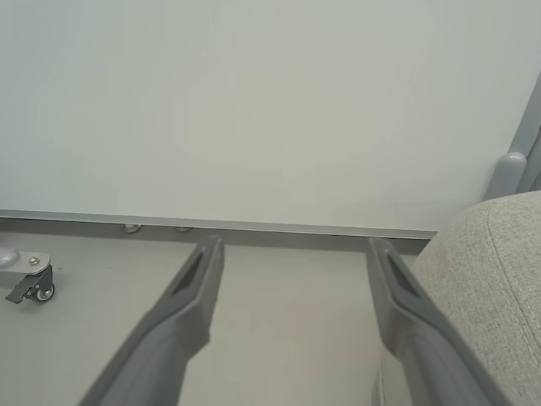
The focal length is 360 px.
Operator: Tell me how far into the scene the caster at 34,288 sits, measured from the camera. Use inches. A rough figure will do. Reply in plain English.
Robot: Roughly 23 in from the viewpoint.
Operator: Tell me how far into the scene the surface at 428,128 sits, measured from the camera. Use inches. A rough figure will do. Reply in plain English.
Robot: Roughly 20 in from the viewpoint.
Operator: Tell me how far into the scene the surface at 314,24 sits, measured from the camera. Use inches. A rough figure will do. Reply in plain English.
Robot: Roughly 17 in from the viewpoint.
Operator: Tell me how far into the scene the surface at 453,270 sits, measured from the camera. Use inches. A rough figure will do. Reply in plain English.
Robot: Roughly 10 in from the viewpoint.
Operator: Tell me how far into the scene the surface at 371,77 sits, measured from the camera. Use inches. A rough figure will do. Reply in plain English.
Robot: Roughly 18 in from the viewpoint.
